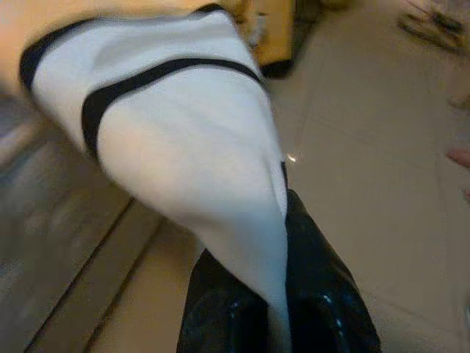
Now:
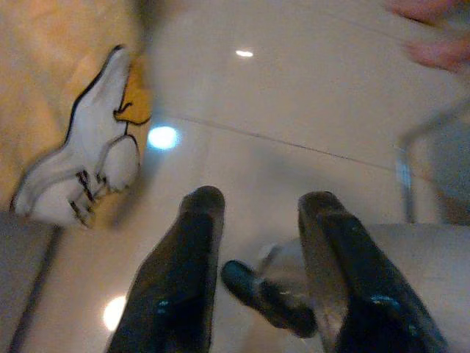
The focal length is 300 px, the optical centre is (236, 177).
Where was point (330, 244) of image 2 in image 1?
on the gripper
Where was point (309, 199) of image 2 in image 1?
on the gripper
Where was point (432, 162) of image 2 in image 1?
out of view
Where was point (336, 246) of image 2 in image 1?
on the gripper
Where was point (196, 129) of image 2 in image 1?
hidden
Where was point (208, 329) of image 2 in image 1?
on the gripper
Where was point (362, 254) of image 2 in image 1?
on the gripper
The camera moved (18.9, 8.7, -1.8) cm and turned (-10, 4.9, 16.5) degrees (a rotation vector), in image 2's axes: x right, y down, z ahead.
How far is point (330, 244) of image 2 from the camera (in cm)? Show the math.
Match in image 1: it moves with the camera, so can't triangulate
Depth ≈ 7.2 cm
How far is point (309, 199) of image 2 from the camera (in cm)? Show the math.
Match in image 1: it moves with the camera, so can't triangulate
Depth ≈ 9.9 cm
